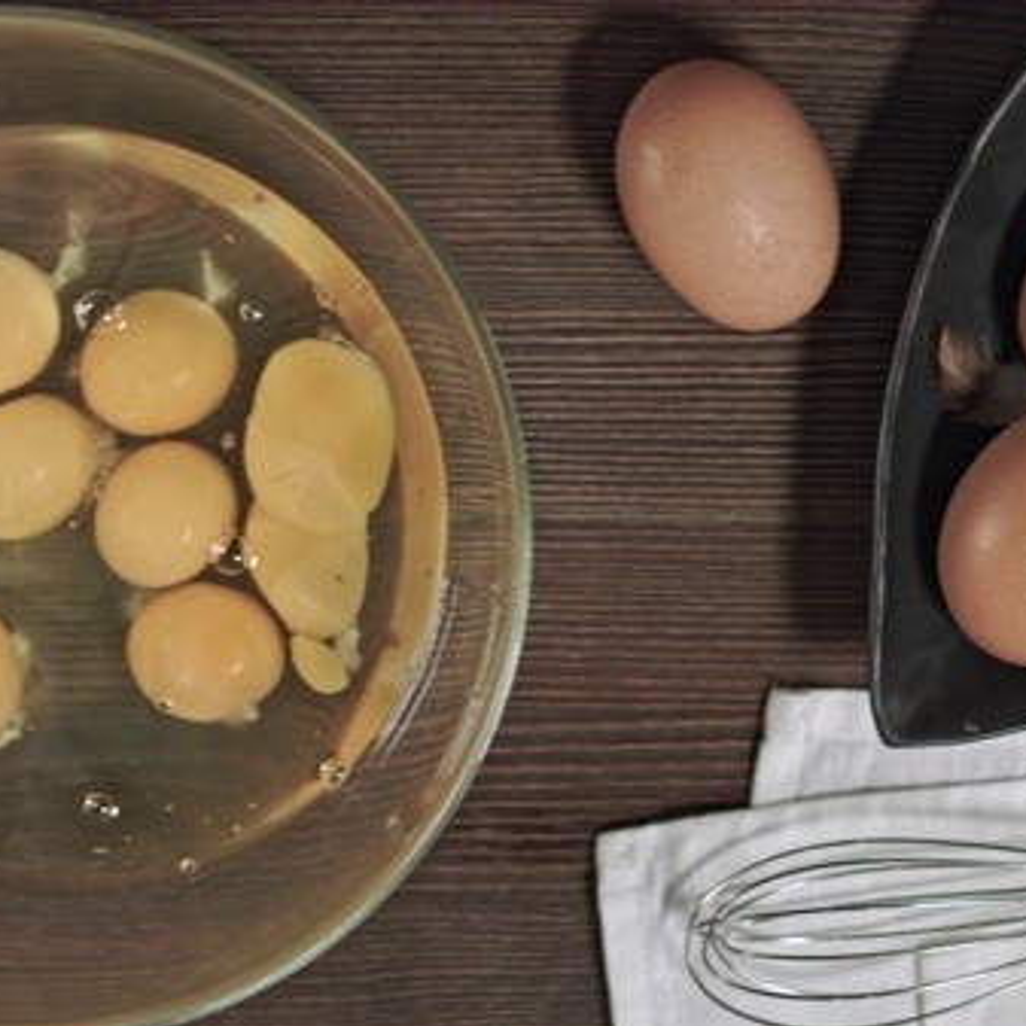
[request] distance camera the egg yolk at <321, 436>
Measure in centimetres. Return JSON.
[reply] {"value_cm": 67.5}
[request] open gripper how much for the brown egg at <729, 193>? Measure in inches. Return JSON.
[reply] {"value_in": 1.7}
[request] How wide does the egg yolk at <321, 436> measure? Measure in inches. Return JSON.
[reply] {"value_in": 1.6}
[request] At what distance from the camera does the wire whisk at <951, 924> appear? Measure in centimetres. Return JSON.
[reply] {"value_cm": 71.4}
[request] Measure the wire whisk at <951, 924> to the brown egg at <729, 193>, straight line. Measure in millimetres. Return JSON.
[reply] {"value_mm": 172}
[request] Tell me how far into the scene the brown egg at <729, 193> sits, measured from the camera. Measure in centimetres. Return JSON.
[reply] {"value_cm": 66.5}
